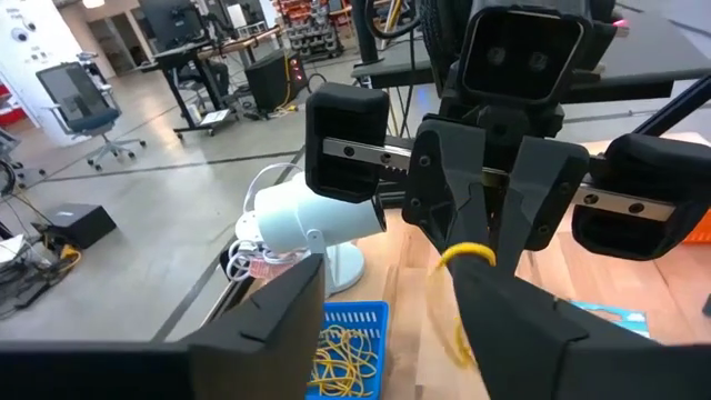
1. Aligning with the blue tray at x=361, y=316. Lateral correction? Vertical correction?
left: 0.3 inches and down: 8.1 inches
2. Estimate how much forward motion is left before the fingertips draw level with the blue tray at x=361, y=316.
about 9.6 inches
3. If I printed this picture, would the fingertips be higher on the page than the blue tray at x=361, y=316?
yes
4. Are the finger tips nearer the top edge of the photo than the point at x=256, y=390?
yes
